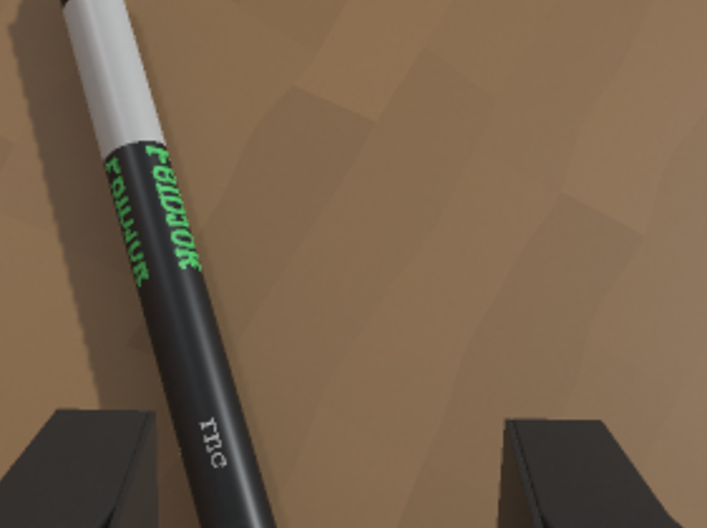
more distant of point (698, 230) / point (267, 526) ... point (698, 230)
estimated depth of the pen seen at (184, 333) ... 160 mm
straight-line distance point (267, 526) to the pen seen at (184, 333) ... 28 mm
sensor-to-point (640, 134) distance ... 194 mm
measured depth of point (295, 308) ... 174 mm
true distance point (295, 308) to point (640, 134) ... 66 mm
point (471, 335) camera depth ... 176 mm
